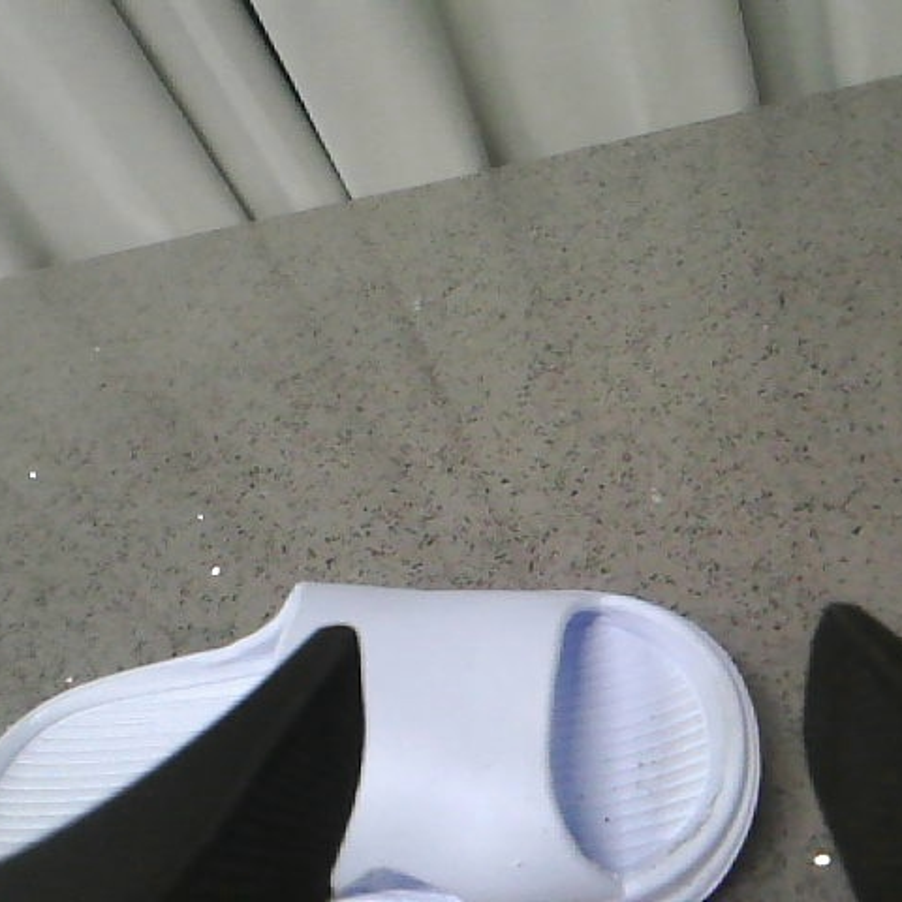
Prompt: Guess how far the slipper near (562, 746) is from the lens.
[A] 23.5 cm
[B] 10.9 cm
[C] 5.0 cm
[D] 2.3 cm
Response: [A]

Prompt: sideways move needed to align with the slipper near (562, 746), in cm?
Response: left: 0.6 cm

